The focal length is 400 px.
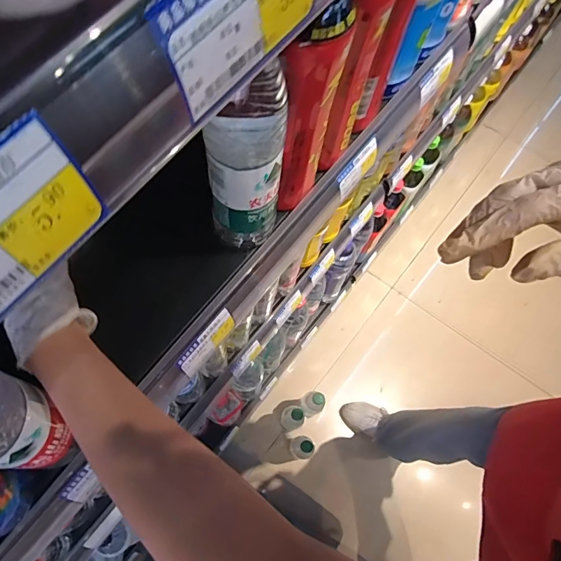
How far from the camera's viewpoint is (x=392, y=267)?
1.565 metres

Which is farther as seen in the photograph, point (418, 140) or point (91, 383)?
point (418, 140)

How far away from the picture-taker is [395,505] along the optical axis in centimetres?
110.3

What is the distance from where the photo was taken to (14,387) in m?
0.236

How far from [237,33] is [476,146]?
5.711ft

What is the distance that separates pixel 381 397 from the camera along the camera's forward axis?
1254 mm

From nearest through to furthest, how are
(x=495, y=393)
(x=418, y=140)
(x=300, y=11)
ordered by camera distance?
(x=300, y=11) < (x=418, y=140) < (x=495, y=393)

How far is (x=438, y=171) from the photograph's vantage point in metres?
1.419

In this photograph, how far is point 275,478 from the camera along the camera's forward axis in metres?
1.126

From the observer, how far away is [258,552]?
0.194 metres

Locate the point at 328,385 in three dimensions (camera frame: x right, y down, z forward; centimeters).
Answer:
(14.0, 33.3, 124.0)

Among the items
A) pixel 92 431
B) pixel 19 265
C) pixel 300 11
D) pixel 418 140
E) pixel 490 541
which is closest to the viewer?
pixel 19 265

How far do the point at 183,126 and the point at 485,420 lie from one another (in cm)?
78.2

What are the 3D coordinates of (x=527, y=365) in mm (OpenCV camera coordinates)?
(715, 263, 1257)

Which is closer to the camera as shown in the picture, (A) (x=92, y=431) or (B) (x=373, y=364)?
(A) (x=92, y=431)

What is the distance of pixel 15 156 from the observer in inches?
4.49

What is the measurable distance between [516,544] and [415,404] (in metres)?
0.719

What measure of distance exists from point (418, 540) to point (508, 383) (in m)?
0.528

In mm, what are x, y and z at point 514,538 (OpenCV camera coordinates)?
(310, 348, 536)

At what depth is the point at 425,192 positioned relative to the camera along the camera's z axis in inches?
55.20

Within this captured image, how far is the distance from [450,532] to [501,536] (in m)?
0.604

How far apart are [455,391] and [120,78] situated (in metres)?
1.309

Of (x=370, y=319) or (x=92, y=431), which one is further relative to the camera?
(x=370, y=319)
